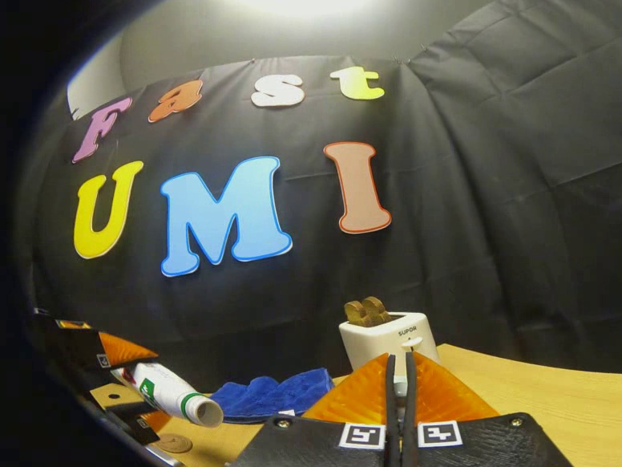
less depth (the spot at pixel <526, 204> vs the spot at pixel <286, 308>) = spot at pixel <526, 204>
less depth (the blue cloth @ <272, 394> vs the spot at pixel <480, 148>) = blue cloth @ <272, 394>
less depth (the spot at pixel <409, 314> vs the spot at pixel <405, 83>) = spot at pixel <409, 314>
